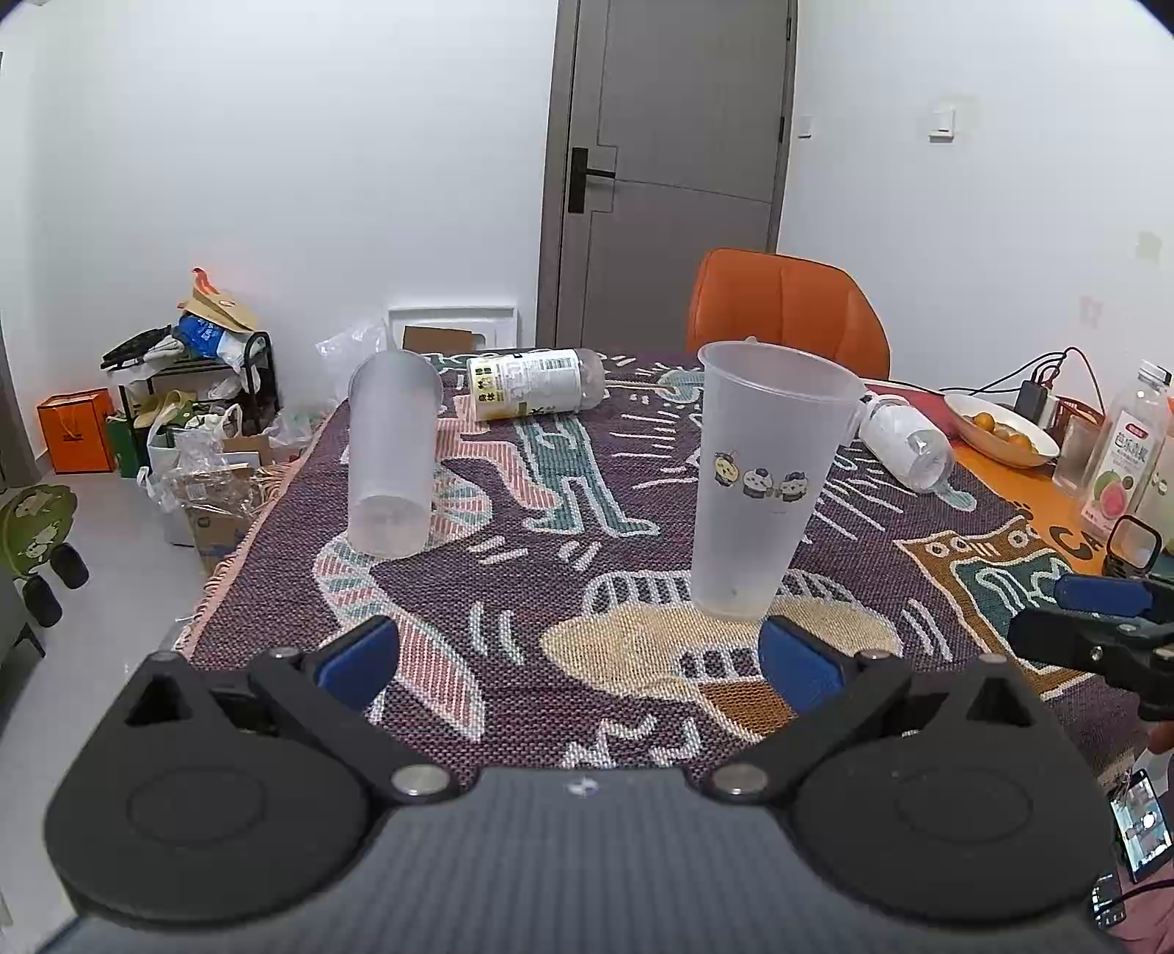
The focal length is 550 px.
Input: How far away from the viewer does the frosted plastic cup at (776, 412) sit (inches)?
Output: 9.3
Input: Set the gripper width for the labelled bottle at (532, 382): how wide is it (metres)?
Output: 0.060
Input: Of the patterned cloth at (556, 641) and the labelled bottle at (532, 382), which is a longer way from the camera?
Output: labelled bottle
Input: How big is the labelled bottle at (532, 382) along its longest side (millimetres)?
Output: 134
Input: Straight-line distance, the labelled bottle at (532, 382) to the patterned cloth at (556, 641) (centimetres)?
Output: 28.7
